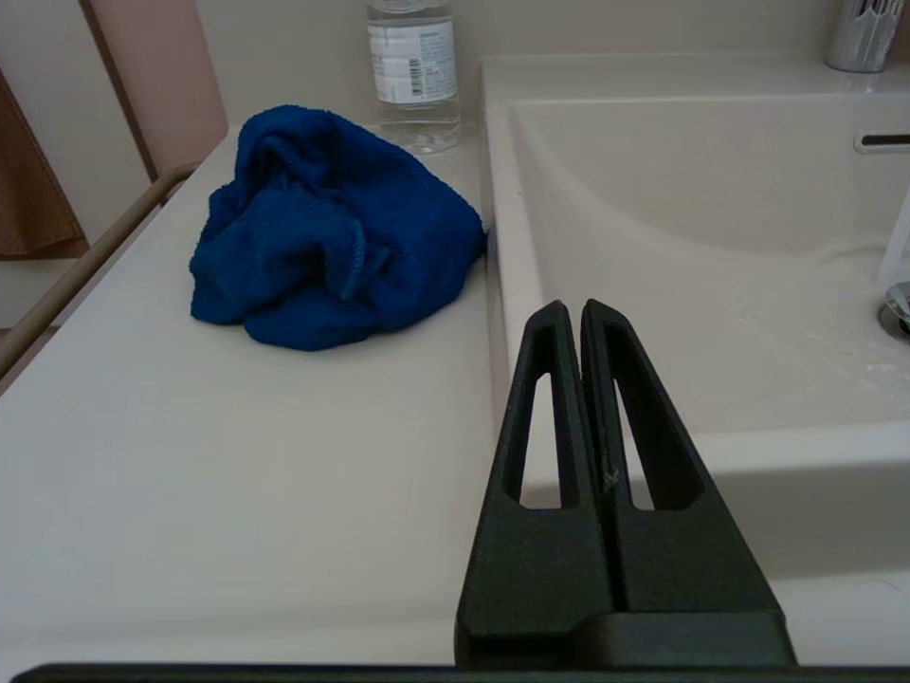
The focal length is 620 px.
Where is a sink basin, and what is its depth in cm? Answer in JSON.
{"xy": [639, 134], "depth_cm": 45.1}
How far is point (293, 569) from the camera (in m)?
0.21
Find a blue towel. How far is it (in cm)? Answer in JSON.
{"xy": [340, 248], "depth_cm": 25.9}
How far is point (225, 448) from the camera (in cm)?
25.4
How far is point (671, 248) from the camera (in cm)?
48.1
